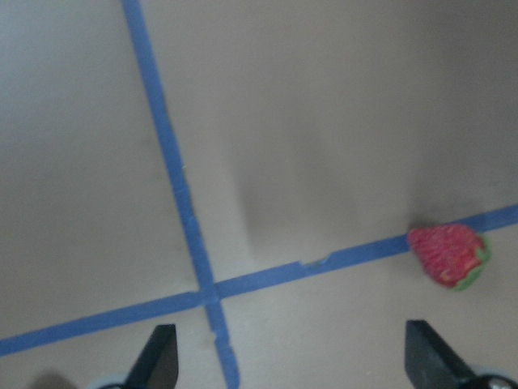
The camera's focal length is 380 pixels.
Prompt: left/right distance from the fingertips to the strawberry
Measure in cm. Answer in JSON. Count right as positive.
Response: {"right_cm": 8.0}

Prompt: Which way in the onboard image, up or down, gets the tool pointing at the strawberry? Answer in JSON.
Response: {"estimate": "up"}

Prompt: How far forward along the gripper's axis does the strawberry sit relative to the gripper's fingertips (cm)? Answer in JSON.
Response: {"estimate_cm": 2.1}

